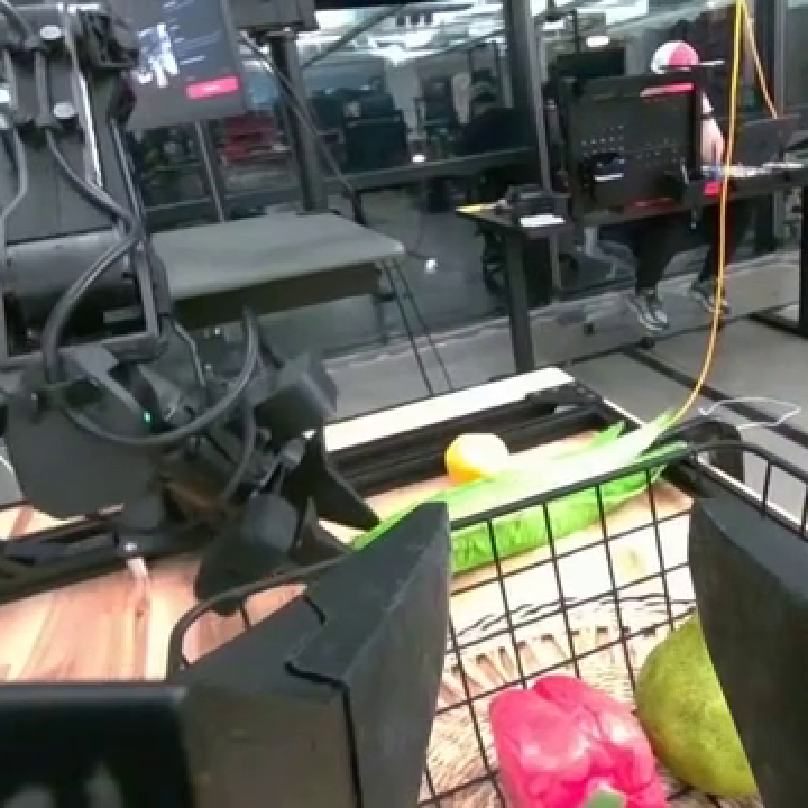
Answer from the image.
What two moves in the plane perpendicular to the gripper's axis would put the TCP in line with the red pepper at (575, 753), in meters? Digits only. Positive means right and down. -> [0.015, 0.182]
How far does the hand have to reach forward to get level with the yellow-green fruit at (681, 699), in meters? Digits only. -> 0.155
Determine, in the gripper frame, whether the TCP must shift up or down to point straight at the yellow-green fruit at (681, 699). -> down
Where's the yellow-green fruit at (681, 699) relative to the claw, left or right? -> right
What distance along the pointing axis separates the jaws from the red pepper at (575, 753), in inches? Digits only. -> 5.1
